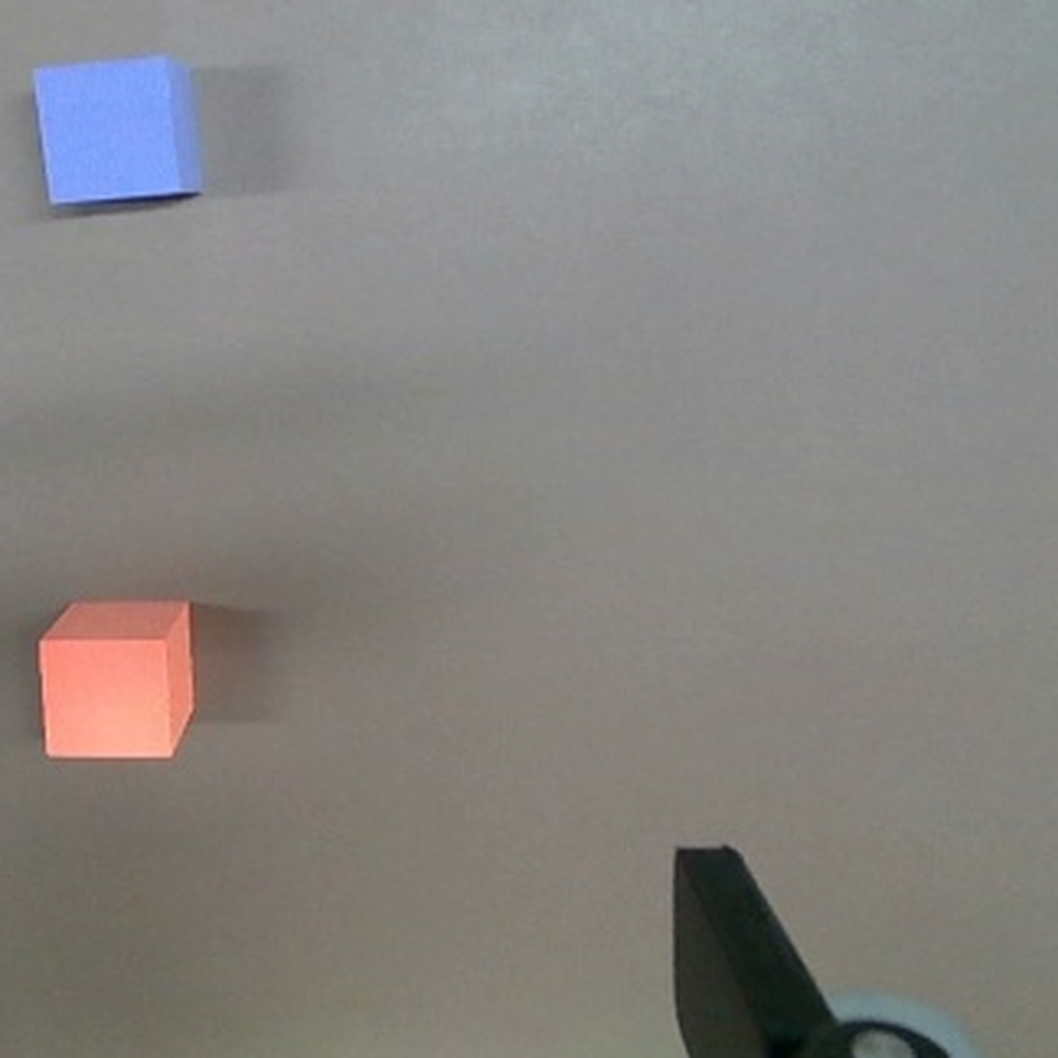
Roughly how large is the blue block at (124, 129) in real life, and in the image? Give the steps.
Real size ≈ 6.7 cm
Opposite edges: (45, 137), (195, 122)
Size in pixels = √((195 − 45)² + (137 − 122)²) = 151 px
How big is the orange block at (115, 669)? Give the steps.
Real size ≈ 7.7 cm
Opposite edges: (115, 602), (115, 755)
Size in pixels = 755 − 602 = 153 px
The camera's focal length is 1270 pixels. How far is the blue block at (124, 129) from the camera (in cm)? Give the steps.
Distance from the camera = focal length × real size ÷ size in pixels = 1270 × 6.7 ÷ 151 = 56.4 cm
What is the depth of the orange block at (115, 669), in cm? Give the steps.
Distance from the camera = focal length × real size ÷ size in pixels = 1270 × 7.7 ÷ 153 = 63.9 cm
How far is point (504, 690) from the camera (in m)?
0.67
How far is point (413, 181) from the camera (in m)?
0.62
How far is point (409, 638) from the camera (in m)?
0.67
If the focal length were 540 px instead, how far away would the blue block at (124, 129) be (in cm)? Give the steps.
Distance from the camera = focal length × real size ÷ size in pixels = 540 × 6.7 ÷ 151 = 24.0 cm
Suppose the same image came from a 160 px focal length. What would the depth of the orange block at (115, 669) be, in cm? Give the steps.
Distance from the camera = focal length × real size ÷ size in pixels = 160 × 7.7 ÷ 153 = 8.1 cm
